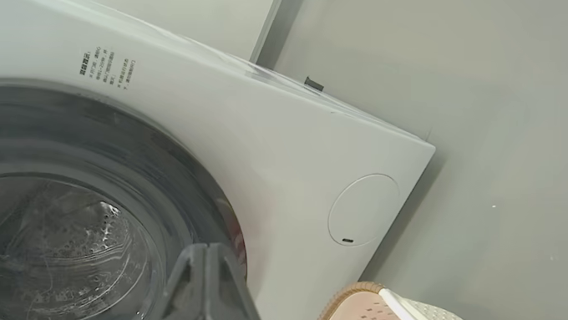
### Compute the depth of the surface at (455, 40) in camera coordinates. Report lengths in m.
0.67

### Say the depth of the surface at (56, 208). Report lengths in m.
0.46

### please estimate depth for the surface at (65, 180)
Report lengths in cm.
41

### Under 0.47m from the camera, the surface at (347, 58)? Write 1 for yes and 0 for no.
0

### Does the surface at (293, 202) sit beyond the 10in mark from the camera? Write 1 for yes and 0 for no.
1

